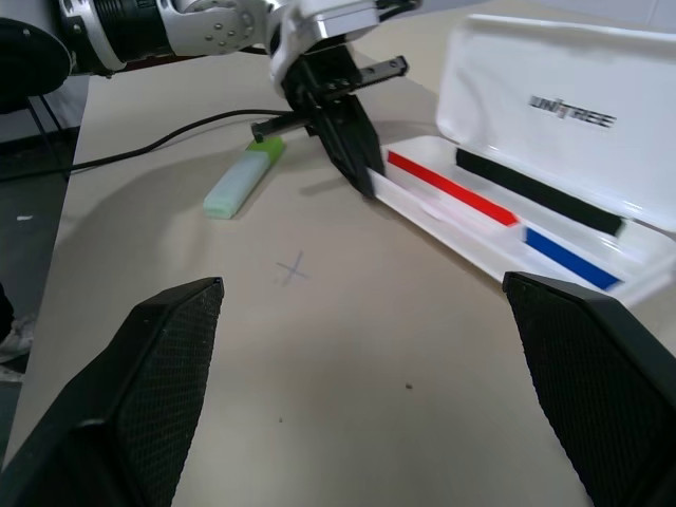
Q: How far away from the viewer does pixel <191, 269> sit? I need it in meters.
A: 0.255 meters
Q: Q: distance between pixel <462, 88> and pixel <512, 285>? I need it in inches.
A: 9.6 inches
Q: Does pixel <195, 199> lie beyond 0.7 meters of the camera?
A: no
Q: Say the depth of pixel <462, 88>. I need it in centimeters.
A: 30.0 centimeters
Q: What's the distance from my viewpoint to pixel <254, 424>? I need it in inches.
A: 6.8 inches
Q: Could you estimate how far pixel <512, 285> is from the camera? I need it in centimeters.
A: 9.7 centimeters
